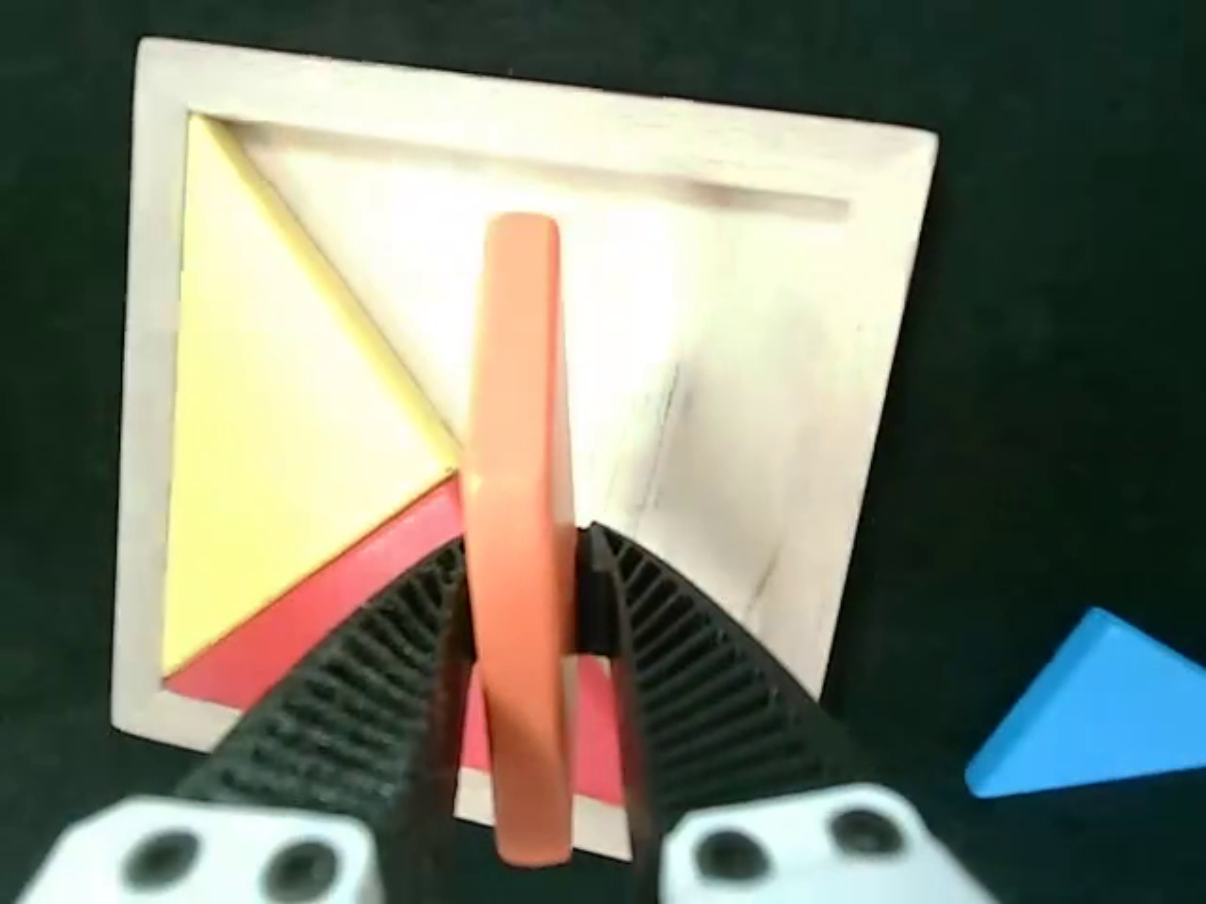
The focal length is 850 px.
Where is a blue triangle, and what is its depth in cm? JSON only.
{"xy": [1103, 707], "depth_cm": 13.2}
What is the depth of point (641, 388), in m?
0.138
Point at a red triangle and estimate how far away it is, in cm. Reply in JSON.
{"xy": [306, 616], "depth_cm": 15.4}
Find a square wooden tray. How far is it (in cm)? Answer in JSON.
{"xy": [530, 112], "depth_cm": 13.3}
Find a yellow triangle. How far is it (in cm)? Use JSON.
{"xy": [285, 454], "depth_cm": 14.8}
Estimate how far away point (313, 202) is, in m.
0.141
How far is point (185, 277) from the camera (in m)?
0.144
